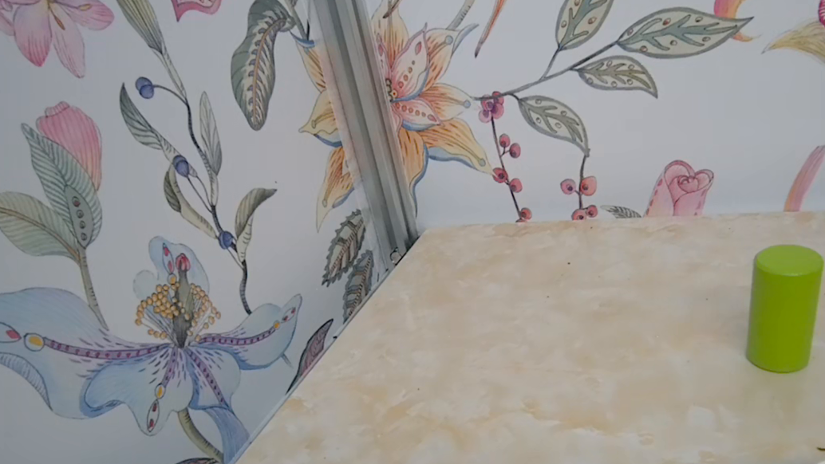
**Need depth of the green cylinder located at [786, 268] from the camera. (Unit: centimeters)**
26.1

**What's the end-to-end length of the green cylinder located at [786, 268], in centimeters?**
6.2

